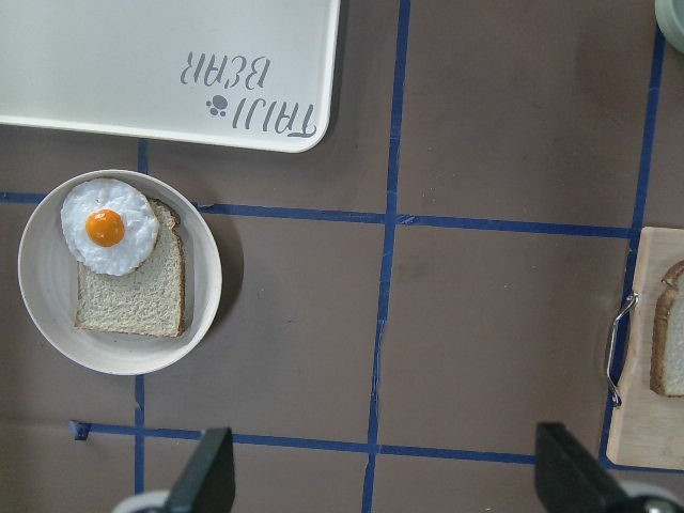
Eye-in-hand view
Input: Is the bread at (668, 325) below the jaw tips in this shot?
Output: No.
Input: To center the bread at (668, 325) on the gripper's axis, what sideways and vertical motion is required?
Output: 28.7 cm right; 3.9 cm down.
